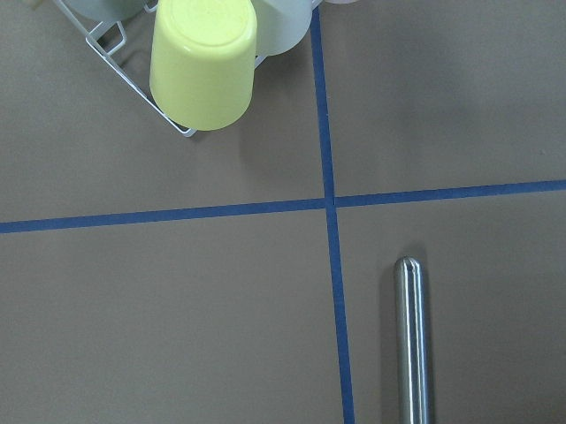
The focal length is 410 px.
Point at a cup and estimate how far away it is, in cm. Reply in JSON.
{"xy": [203, 49], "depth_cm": 23.1}
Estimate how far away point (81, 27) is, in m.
0.37
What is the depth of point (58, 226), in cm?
38.1
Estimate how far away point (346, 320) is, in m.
0.38
